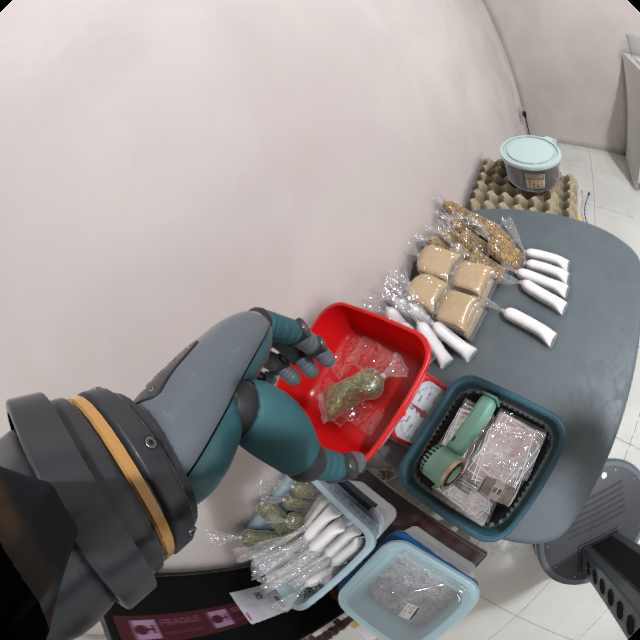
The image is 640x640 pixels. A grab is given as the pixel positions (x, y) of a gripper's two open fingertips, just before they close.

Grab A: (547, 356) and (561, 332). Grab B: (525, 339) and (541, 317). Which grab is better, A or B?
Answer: B

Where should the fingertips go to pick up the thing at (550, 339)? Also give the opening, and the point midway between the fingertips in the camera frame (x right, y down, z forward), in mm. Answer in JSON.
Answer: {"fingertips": [[519, 333], [528, 313]], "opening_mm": 50, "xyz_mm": [412, 7, 430]}

